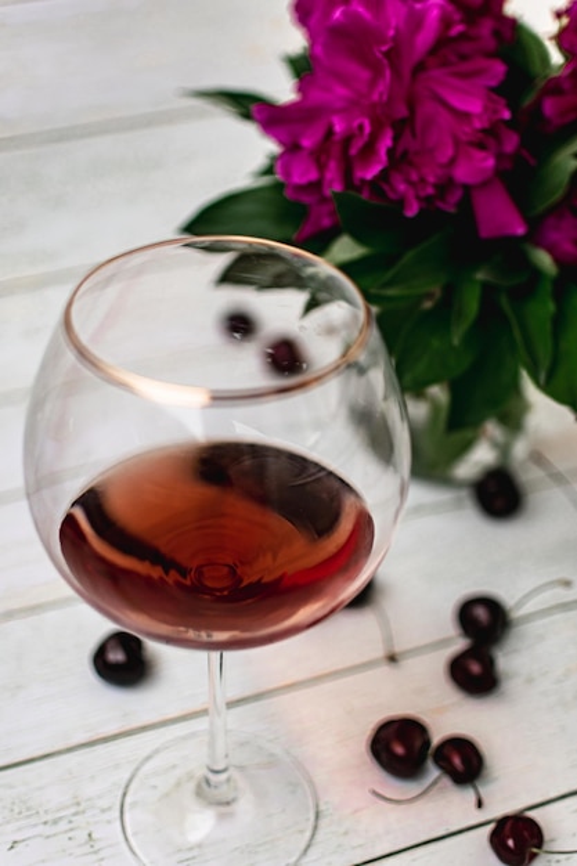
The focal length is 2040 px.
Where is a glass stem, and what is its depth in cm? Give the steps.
Pixel: (217, 740)
Edge pixels: (216, 652), (217, 804)
Size in pixels = sqrt((217 - 216)^2 + (804 - 652)^2) = 152 px
True size: about 5.1 cm
Depth = focal length * true size / size in pixels = 2040 * 5.1 / 152 = 68.4 cm
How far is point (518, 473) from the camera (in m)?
0.826
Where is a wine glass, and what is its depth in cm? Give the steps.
Pixel: (219, 497)
Edge pixels: (213, 237), (219, 862)
Size in pixels = sqrt((219 - 213)^2 + (862 - 237)^2) = 625 px
True size: about 18.5 cm
Depth = focal length * true size / size in pixels = 2040 * 18.5 / 625 = 60.4 cm
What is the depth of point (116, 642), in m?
0.720
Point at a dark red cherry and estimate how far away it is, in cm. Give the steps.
Pixel: (460, 761)
Edge pixels: (444, 739), (482, 804)
Size in pixels = sqrt((482 - 444)^2 + (804 - 739)^2) = 75 px
True size: about 2.5 cm
Depth = focal length * true size / size in pixels = 2040 * 2.5 / 75 = 68.0 cm
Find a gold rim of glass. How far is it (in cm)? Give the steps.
Pixel: (194, 390)
Edge pixels: (72, 346), (368, 327)
Size in pixels = sqrt((368 - 72)^2 + (346 - 327)^2) = 297 px
True size: about 8.1 cm
Depth = focal length * true size / size in pixels = 2040 * 8.1 / 297 = 55.6 cm
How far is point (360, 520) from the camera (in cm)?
60.7
